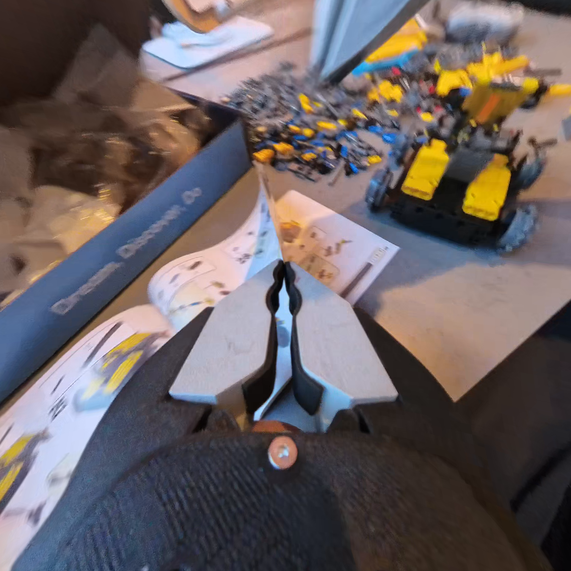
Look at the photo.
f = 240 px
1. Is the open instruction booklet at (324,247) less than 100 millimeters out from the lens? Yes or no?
no
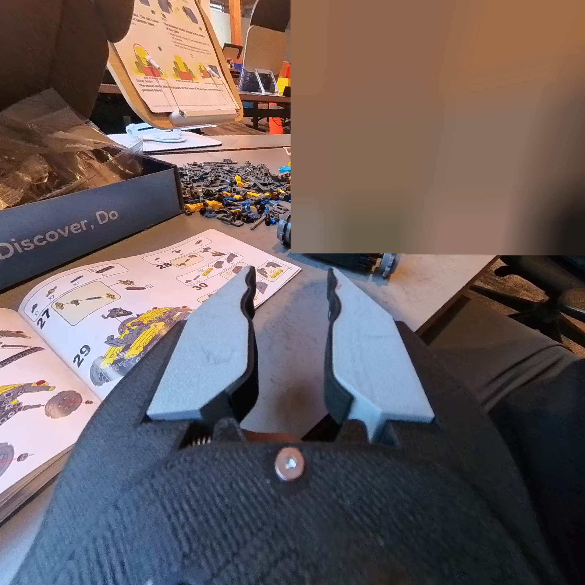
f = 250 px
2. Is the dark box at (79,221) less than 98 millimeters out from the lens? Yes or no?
no
